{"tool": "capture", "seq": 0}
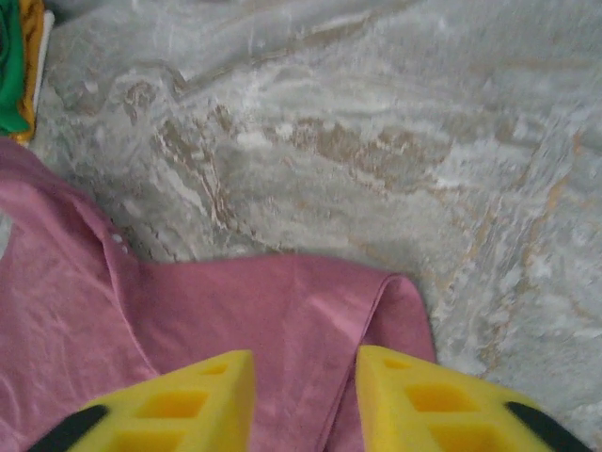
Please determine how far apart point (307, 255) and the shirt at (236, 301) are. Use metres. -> 0.072
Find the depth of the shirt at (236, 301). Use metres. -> 0.295
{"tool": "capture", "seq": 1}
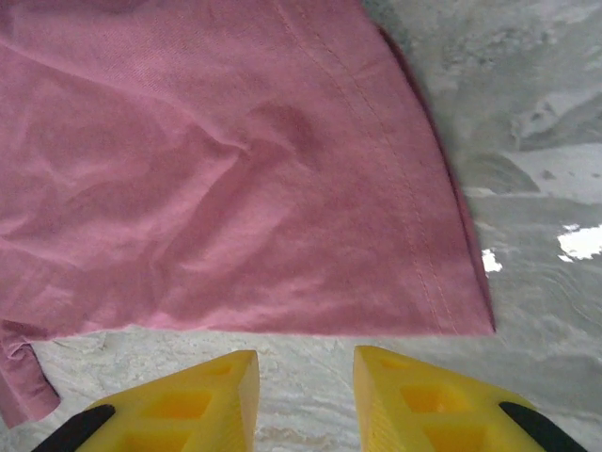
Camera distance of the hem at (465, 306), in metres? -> 0.151
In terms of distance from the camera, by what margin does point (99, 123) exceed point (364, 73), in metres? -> 0.062
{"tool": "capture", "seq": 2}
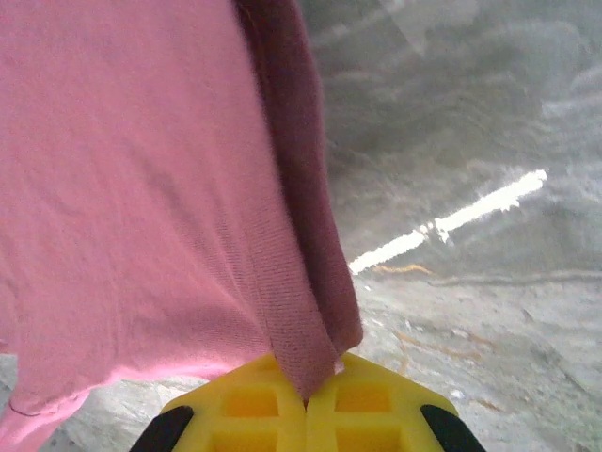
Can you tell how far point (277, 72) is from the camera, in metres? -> 0.107
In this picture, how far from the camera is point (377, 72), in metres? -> 0.108
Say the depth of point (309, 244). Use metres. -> 0.103
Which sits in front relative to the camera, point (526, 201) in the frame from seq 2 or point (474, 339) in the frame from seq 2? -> point (526, 201) in the frame from seq 2
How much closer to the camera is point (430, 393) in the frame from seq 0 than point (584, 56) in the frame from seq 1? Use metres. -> 0.035
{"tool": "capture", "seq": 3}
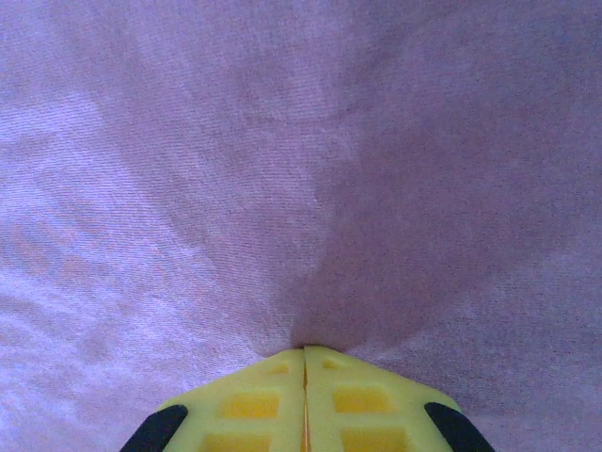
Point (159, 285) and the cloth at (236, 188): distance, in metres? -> 0.038
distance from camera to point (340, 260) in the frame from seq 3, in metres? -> 0.081
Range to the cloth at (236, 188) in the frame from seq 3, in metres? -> 0.081
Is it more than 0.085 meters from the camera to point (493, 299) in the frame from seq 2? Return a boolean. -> true
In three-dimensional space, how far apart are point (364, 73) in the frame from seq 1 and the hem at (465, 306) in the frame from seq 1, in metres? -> 0.100
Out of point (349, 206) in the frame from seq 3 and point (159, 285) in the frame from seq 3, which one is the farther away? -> point (159, 285) in the frame from seq 3
